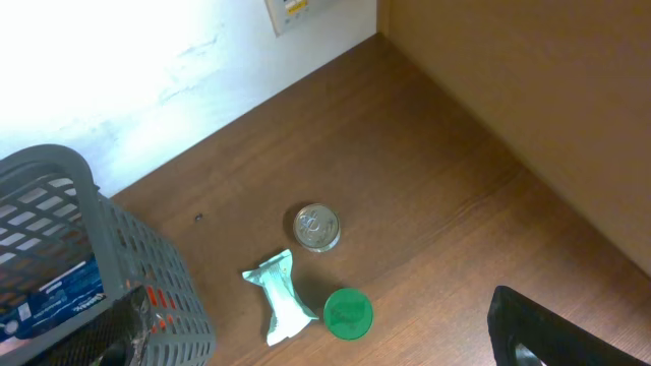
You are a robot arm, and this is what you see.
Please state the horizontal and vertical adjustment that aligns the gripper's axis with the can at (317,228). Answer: left 0.4 inches, then down 8.7 inches
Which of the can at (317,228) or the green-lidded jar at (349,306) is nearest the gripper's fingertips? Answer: the green-lidded jar
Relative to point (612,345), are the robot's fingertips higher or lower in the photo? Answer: higher
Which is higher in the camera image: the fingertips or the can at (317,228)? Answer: the can at (317,228)
